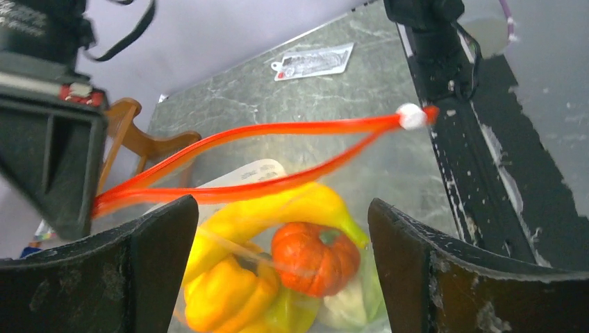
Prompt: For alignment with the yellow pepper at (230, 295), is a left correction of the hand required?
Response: Yes.

